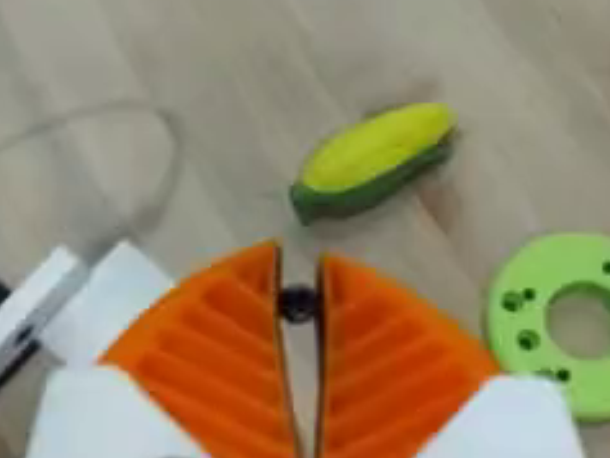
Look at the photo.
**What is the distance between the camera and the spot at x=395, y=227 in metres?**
0.472 m.

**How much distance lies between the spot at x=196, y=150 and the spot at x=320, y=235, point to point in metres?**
0.080 m.

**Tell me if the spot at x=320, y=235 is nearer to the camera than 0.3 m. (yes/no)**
No.

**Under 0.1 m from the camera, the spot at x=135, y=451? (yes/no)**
No.

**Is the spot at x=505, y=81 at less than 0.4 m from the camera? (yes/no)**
No.

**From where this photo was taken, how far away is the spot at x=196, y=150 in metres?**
0.490 m.

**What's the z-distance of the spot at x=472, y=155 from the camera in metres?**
0.483 m.

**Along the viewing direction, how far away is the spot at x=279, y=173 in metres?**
0.484 m.

